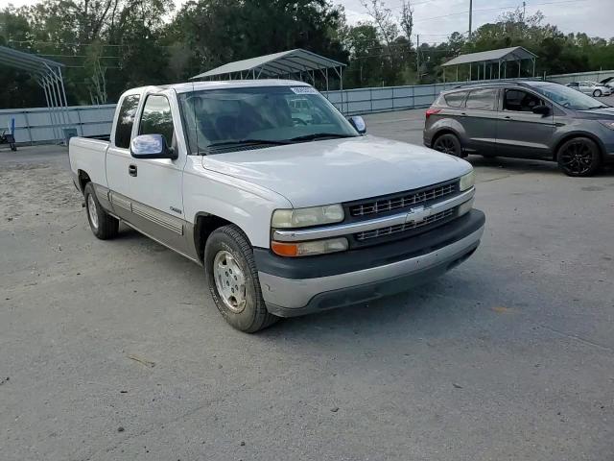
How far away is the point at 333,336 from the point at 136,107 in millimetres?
3253

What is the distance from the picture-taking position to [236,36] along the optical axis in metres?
52.1

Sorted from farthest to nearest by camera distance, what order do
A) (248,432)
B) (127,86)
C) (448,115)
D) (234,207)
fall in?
(127,86), (448,115), (234,207), (248,432)

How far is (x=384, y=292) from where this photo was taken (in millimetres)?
3541

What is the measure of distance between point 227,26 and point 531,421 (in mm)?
54062

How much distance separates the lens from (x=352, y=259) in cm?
339

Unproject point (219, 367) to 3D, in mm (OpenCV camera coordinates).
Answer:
(-592, 922, 3531)

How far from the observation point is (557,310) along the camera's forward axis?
13.4 ft

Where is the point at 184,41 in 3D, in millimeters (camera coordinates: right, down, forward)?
(-12658, -19507, 54188)

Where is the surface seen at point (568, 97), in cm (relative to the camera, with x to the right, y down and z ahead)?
(490, -249, 982)

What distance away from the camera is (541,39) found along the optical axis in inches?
2625

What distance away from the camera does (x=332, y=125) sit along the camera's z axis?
5.01 m

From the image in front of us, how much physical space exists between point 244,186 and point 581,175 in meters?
7.77

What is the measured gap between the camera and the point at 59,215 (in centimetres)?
862

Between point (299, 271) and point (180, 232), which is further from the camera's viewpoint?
point (180, 232)

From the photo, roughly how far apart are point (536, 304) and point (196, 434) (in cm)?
284

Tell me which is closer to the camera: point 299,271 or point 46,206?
point 299,271

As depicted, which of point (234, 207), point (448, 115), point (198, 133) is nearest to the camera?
point (234, 207)

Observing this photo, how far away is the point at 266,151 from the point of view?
425cm

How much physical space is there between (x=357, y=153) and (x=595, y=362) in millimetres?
2177

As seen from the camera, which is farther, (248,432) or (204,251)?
(204,251)

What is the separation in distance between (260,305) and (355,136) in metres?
2.06

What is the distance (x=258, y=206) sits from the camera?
344cm
